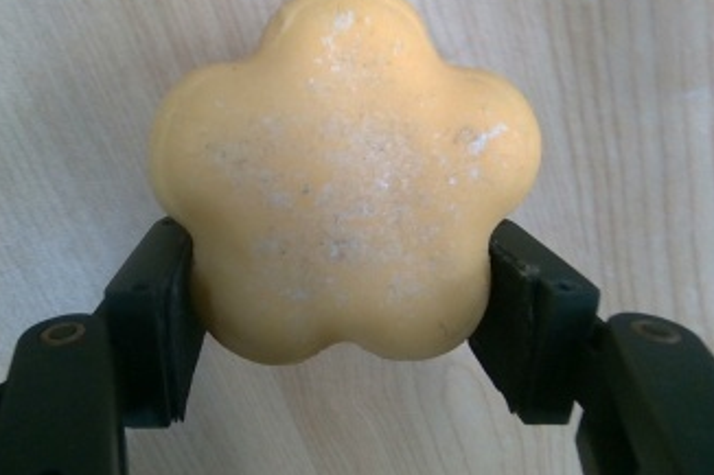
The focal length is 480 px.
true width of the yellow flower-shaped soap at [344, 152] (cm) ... 6
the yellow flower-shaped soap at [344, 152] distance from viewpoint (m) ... 0.07
